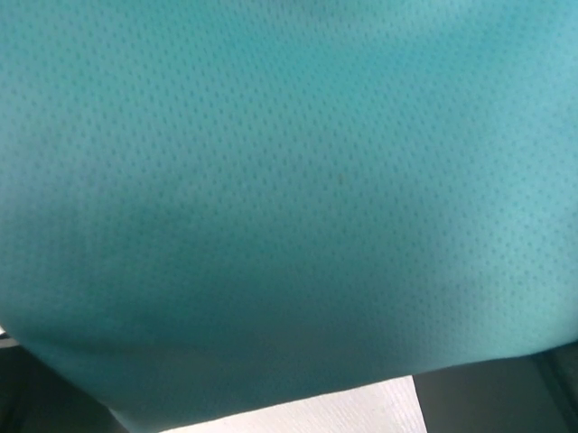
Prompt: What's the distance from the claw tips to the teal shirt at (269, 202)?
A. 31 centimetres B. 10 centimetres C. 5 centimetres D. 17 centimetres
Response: B. 10 centimetres

